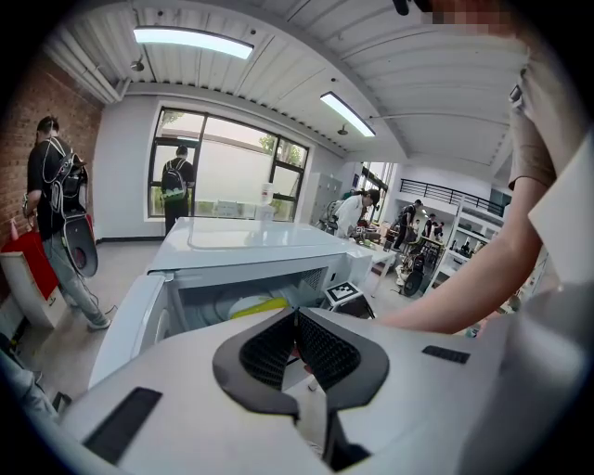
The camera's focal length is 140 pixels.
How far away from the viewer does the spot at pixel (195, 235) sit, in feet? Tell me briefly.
The camera is 0.8 feet from the spot at pixel (195, 235).
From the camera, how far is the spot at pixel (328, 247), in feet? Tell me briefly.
The depth is 1.1 feet.
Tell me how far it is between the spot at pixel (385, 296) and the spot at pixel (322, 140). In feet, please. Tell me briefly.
roughly 12.7 feet
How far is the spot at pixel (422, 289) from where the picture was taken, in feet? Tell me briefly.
Estimated at 7.6 feet.
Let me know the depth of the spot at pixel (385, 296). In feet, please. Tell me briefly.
I'd estimate 6.9 feet.
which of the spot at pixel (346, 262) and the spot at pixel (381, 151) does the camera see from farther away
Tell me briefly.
The spot at pixel (381, 151), by depth.
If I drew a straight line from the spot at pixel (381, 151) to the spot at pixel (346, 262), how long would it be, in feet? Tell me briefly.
The distance is about 13.4 feet.
